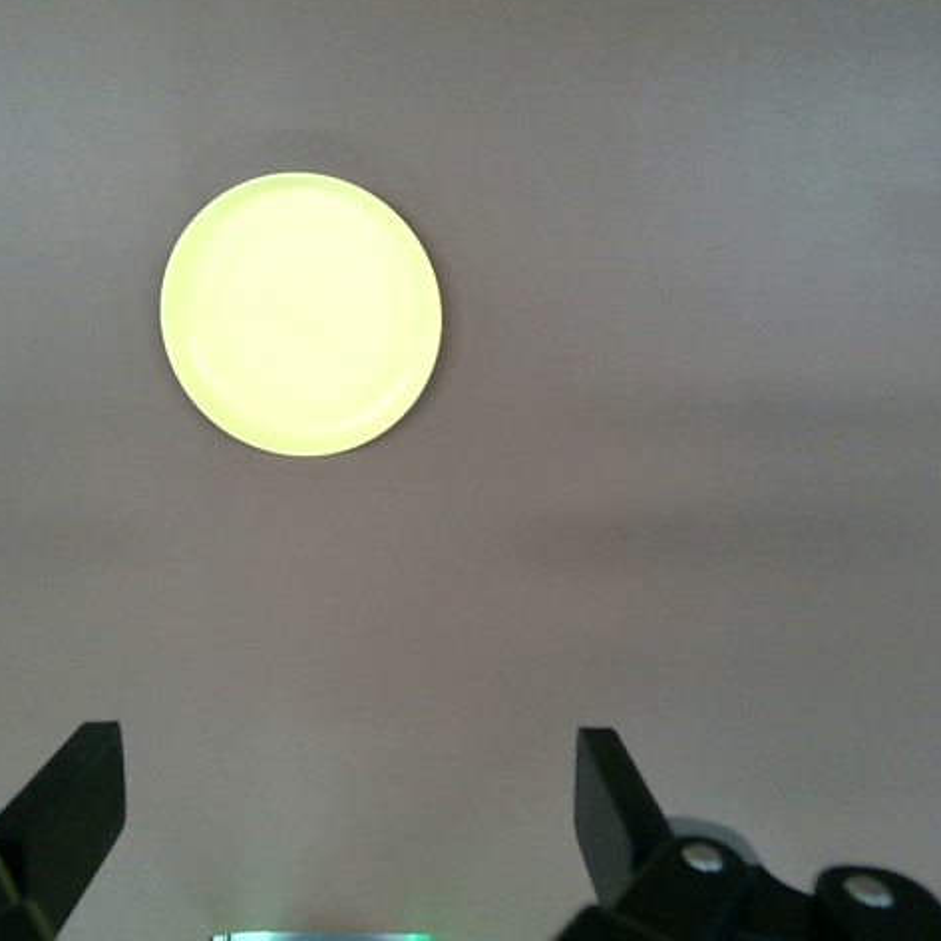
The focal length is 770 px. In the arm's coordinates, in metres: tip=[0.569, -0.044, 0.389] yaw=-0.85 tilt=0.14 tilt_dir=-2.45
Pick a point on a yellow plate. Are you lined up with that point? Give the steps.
Yellow plate: at (299, 293)
Where the gripper would land: (389, 414)
Gap right in the picture ~ -0.059 m
Gap up in the picture ~ 0.081 m
Picture right, in the arm's axes = (cos(yaw), sin(yaw)) = (cos(-0.85), sin(-0.85)) = (0.660, -0.751)
Picture up, in the arm's axes = (-sin(yaw), cos(yaw)) = (0.751, 0.660)
Move = gap right * picture right + gap up * picture up = -0.059 * (0.660, -0.751) + 0.081 * (0.751, 0.660) = (0.022, 0.098) m
Target = tip + move = (0.569, -0.044) + (0.022, 0.098) = (0.591, 0.054) m
Length of the move = sqrt(0.022**2 + 0.098**2) = 0.100 m
Lined up (within 0.02 m)? 0.100 >= 0.02, so no
